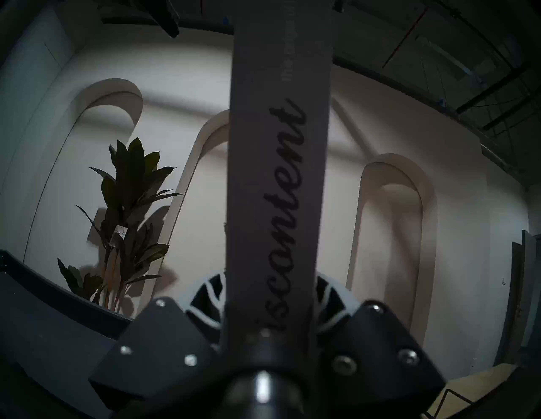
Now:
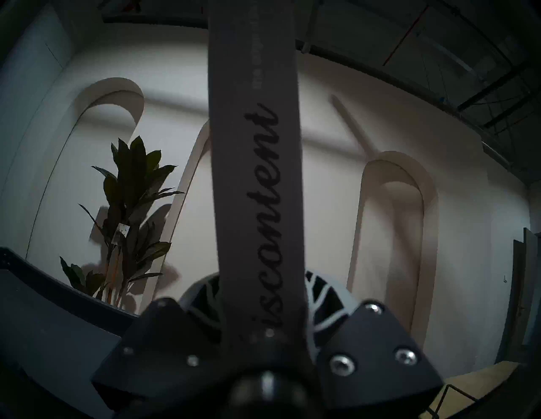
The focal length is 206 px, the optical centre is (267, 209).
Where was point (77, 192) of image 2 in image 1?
[75, 193]
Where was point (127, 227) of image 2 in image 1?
[125, 229]
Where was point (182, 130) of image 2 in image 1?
[181, 132]
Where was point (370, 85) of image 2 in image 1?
[369, 87]
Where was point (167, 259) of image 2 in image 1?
[165, 261]
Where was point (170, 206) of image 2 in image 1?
[168, 208]
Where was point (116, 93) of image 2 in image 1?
[115, 94]
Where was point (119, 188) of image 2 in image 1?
[117, 190]
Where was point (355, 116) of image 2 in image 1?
[354, 118]
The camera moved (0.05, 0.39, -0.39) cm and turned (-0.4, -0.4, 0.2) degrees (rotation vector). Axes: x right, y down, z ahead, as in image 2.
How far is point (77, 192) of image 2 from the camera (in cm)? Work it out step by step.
In image 1: (75, 193)
Lens distortion: too large to triangulate
Depth ≈ 146.3 cm
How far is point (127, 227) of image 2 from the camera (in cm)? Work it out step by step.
In image 1: (125, 229)
Lens distortion: too large to triangulate
Depth ≈ 115.0 cm
